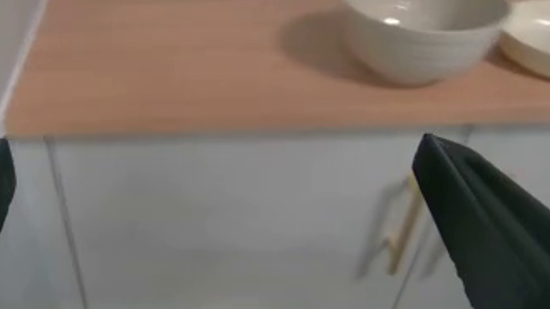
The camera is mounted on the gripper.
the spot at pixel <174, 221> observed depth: 21.6 inches.
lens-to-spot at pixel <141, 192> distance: 20.2 inches.
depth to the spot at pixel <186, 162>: 19.6 inches.
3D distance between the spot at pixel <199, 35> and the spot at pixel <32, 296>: 12.4 inches.
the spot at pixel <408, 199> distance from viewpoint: 23.3 inches.
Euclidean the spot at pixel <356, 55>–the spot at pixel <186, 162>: 7.3 inches.
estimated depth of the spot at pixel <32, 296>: 19.9 inches.
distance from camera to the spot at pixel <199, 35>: 22.2 inches.
